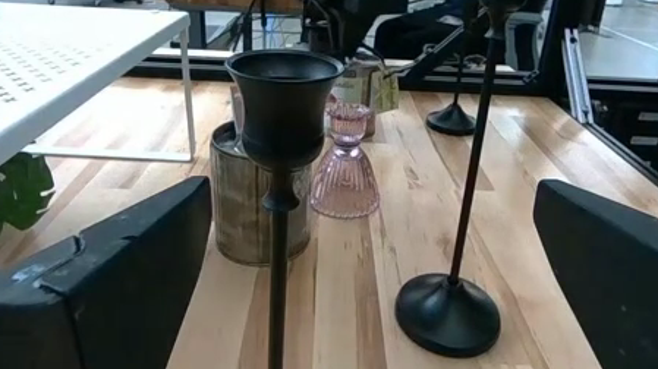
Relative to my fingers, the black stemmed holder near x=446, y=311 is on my right.
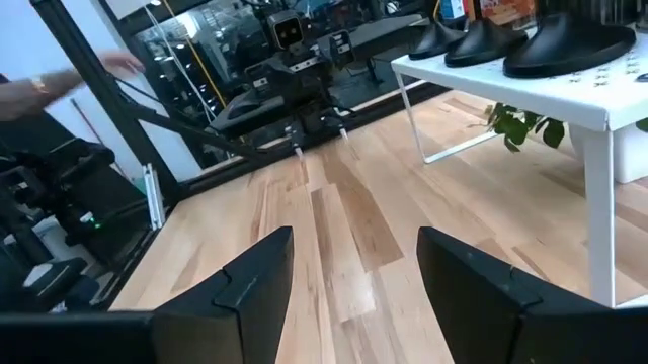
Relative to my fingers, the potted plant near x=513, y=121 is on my right.
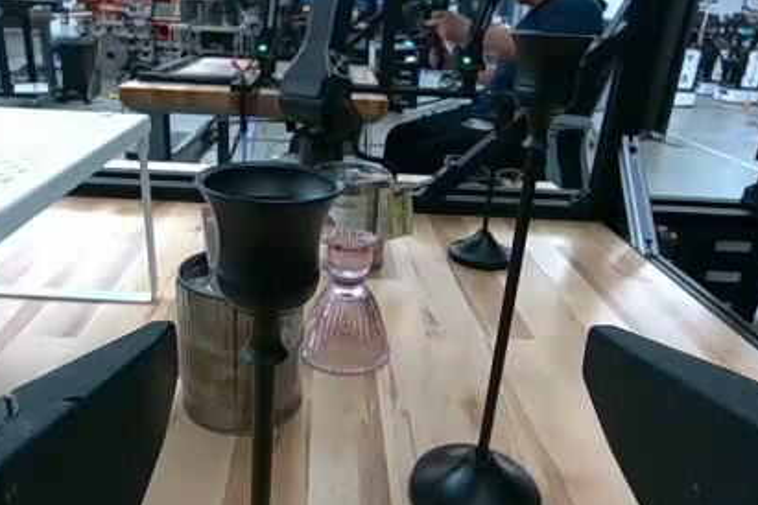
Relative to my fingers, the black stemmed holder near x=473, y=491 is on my right.
